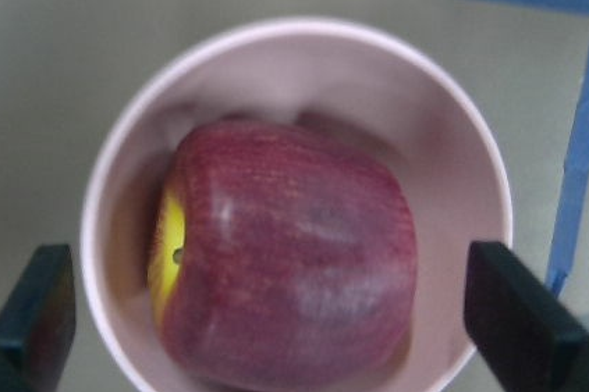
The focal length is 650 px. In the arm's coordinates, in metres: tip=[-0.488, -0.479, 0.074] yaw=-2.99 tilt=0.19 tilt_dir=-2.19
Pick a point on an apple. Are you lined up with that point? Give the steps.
Apple: pixel (281, 270)
Spot straight below the gripper: (263, 258)
Gap right in the picture ~ 0.005 m
Gap up in the picture ~ -0.003 m
Picture right, in the arm's axes = (cos(yaw), sin(yaw)) = (cos(-2.99), sin(-2.99)) = (-0.989, -0.151)
Picture up, in the arm's axes = (-sin(yaw), cos(yaw)) = (0.151, -0.989)
Move = gap right * picture right + gap up * picture up = 0.005 * (-0.989, -0.151) + (-0.003) * (0.151, -0.989) = (-0.005, 0.002) m
New position = tip + move = (-0.488, -0.479) + (-0.005, 0.002) = (-0.493, -0.477) m
Distance to move = sqrt((-0.005)**2 + 0.002**2) = 0.005 m
Lined up (within 0.02 m)? 0.005 < 0.02, so yes
